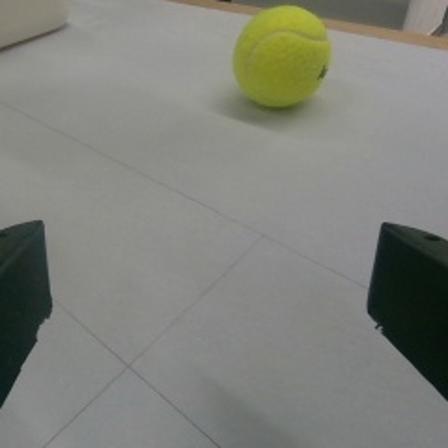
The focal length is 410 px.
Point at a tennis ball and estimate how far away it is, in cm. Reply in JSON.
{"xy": [282, 47], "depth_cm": 25.5}
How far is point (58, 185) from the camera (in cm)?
24.5
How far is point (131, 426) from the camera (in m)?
0.14
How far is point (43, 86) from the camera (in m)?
0.35
